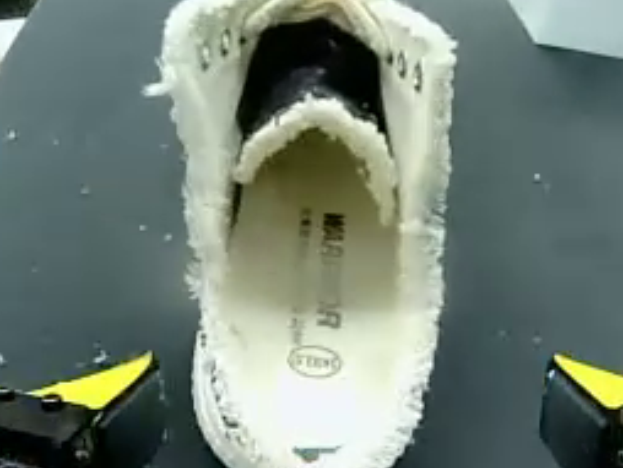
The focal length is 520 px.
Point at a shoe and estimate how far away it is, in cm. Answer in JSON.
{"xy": [310, 84], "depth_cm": 17.8}
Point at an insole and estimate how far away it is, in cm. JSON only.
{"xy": [315, 265], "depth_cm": 18.8}
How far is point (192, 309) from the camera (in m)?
0.191
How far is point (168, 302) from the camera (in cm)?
19.1
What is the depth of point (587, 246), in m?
0.247
